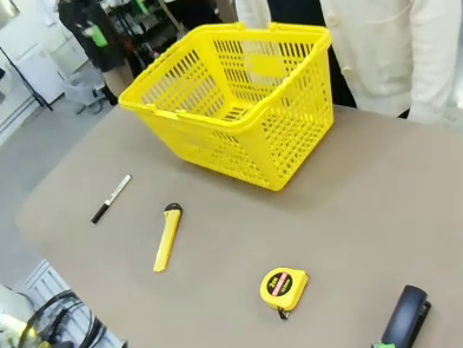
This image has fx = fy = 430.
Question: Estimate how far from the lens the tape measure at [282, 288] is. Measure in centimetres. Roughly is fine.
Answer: 58

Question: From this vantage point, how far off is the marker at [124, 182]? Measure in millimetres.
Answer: 1026

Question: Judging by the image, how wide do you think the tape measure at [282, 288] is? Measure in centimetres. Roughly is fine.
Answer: 6

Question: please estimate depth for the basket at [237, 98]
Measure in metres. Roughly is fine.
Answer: 0.89

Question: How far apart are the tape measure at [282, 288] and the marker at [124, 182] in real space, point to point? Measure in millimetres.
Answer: 591

